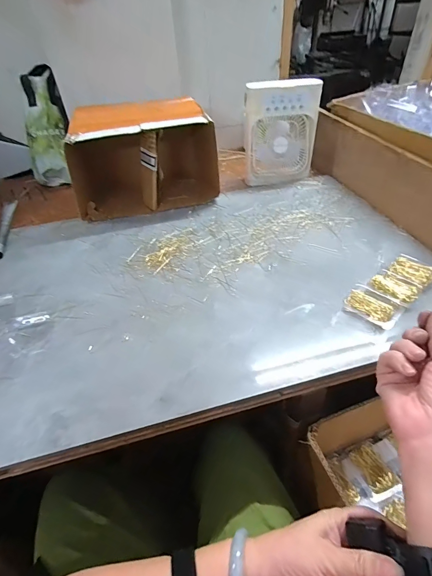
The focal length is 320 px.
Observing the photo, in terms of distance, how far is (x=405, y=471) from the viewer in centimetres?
25.7

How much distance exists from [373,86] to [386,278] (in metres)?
0.616

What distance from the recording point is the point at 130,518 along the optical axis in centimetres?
63.7

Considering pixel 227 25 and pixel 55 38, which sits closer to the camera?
pixel 55 38

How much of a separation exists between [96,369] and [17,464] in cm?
14.6

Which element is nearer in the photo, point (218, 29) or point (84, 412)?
point (84, 412)

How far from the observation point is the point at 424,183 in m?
0.642

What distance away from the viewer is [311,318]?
0.535 m

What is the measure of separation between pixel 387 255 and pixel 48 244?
764mm

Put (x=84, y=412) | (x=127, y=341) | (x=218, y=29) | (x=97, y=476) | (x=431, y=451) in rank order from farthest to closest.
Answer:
(x=218, y=29) > (x=97, y=476) > (x=127, y=341) > (x=84, y=412) > (x=431, y=451)

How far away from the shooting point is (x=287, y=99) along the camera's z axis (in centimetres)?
81.7

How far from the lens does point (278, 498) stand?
534 mm

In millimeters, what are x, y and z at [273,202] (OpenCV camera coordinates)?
(152, -223, 836)

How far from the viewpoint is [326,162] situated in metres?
0.951

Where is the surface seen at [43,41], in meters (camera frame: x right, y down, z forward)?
(-0.448, -0.641, 0.828)

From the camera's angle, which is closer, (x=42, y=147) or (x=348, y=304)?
(x=348, y=304)

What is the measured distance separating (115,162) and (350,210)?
1.975 feet

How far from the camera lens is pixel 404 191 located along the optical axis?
69.5 centimetres

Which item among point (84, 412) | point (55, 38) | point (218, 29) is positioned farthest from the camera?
point (218, 29)

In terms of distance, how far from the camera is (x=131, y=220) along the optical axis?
819 mm

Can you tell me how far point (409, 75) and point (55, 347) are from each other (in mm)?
1863

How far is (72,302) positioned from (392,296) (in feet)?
1.883

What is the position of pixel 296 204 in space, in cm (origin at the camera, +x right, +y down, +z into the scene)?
(21.0, -21.9, 83.3)
